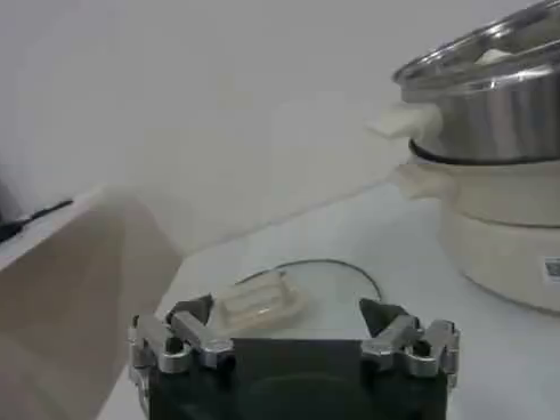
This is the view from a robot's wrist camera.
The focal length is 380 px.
Query: Nearer to camera: the spot at x=501, y=23, or the spot at x=186, y=158?
[1] the spot at x=501, y=23 [2] the spot at x=186, y=158
Result: [1]
Query: Nearer to camera: the spot at x=45, y=74, or the spot at x=355, y=255?
[1] the spot at x=355, y=255 [2] the spot at x=45, y=74
Result: [1]
Query: The spot at x=73, y=122 — depth?
[1] 17 cm [2] 8 cm [3] 36 cm [4] 74 cm
Result: [4]
Query: I need the actual distance from the spot at x=73, y=122 to the spot at x=186, y=158, not the on-screen one.
[1] 41 cm [2] 24 cm [3] 14 cm [4] 71 cm
Result: [2]
Query: Would you say the spot at x=248, y=209 lies more than 30 cm from where the camera is?
[1] Yes [2] No
Result: [1]
Query: In the actual world, the spot at x=248, y=209 is how far from the spot at x=121, y=261?
[1] 7 cm [2] 32 cm [3] 15 cm
Result: [2]
